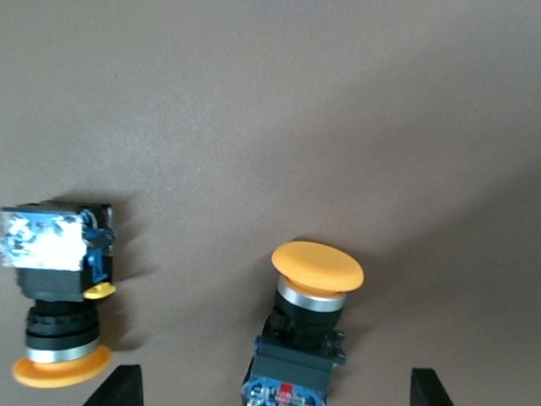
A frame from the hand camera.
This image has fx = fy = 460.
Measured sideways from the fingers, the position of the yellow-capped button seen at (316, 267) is 1.3cm to the right.
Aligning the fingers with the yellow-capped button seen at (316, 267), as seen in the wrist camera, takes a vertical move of 3.5cm up.
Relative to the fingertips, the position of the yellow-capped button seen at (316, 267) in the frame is higher.
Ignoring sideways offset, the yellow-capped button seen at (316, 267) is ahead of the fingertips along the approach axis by 2.3cm.
